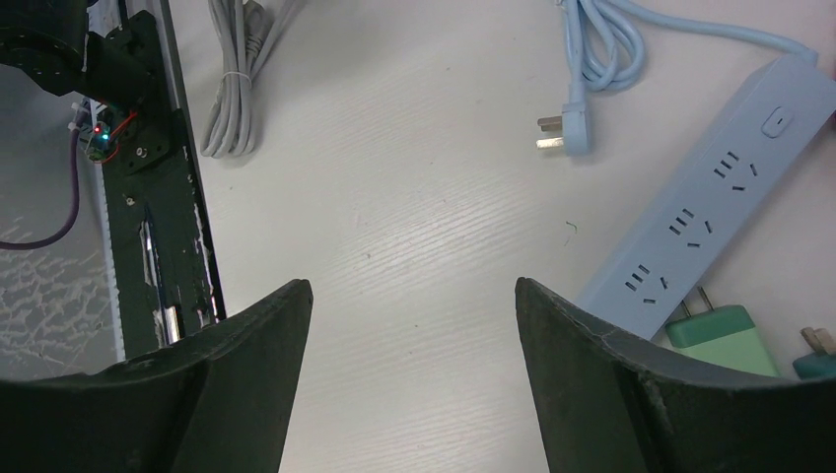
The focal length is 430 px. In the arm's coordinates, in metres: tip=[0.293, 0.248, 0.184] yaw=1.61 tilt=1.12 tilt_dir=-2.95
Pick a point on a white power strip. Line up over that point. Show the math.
White power strip: at (776, 112)
Spot straight below the gripper: (486, 308)
Gap right in the picture ≈ 0.177 m
Gap up in the picture ≈ 0.108 m
Picture right, in the arm's axes = (cos(yaw), sin(yaw)) = (cos(1.61), sin(1.61)) = (-0.039, 0.999)
Picture up, in the arm's axes = (-sin(yaw), cos(yaw)) = (-0.999, -0.039)
Move = gap right × picture right + gap up × picture up = 0.177 × (-0.039, 0.999) + 0.108 × (-0.999, -0.039) = (-0.115, 0.173) m
Goal = tip + move = (0.293, 0.248) + (-0.115, 0.173) = (0.178, 0.421) m
Distance to move = √((-0.115)² + 0.173²) = 0.208 m
Lined up to begin with (within 0.02 m)? 0.208 ≥ 0.02, so no
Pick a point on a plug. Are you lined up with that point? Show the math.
Plug: at (570, 123)
Spot straight below the gripper: (486, 308)
Gap right in the picture ≈ 0.065 m
Gap up in the picture ≈ 0.121 m
Picture right, in the arm's axes = (cos(yaw), sin(yaw)) = (cos(1.61), sin(1.61)) = (-0.039, 0.999)
Picture up, in the arm's axes = (-sin(yaw), cos(yaw)) = (-0.999, -0.039)
Move = gap right × picture right + gap up × picture up = 0.065 × (-0.039, 0.999) + 0.121 × (-0.999, -0.039) = (-0.123, 0.060) m
Goal = tip + move = (0.293, 0.248) + (-0.123, 0.060) = (0.170, 0.308) m
Distance to move = √((-0.123)² + 0.060²) = 0.137 m
Lined up (within 0.02 m)? 0.137 ≥ 0.02, so no
